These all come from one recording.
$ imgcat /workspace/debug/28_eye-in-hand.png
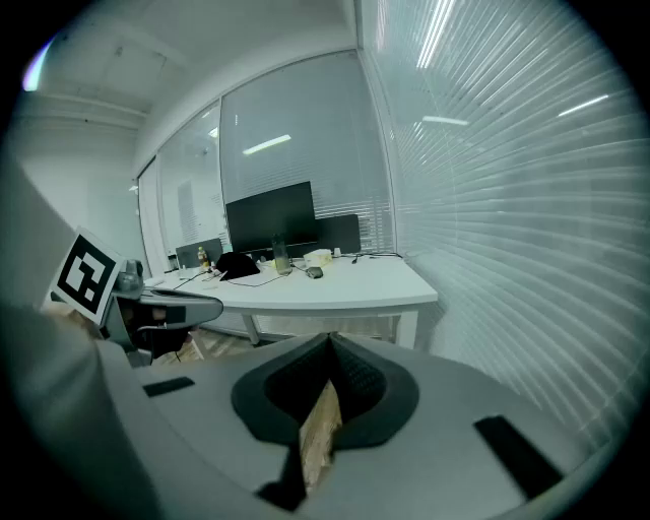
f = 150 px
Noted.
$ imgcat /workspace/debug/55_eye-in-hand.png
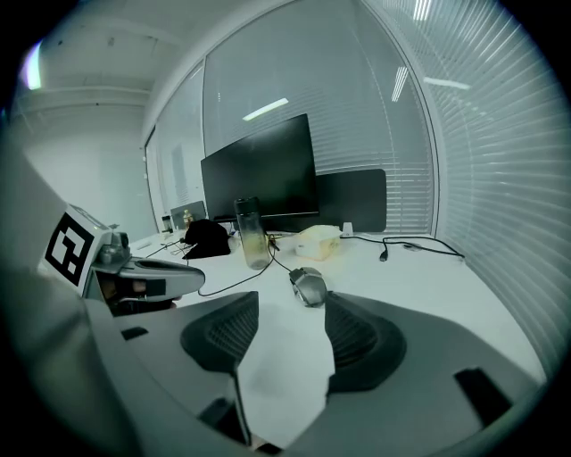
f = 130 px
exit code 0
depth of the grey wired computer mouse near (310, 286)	22.8 cm.
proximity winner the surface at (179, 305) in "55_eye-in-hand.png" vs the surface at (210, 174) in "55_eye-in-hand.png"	The surface at (179, 305) in "55_eye-in-hand.png".
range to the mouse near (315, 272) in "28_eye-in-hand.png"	61.6 cm.
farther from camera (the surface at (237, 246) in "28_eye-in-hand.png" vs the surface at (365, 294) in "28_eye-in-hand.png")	The surface at (237, 246) in "28_eye-in-hand.png".
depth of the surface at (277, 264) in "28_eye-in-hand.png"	72.0 cm.
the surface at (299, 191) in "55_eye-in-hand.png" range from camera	45.8 cm.
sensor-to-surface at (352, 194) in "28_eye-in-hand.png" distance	92.4 cm.
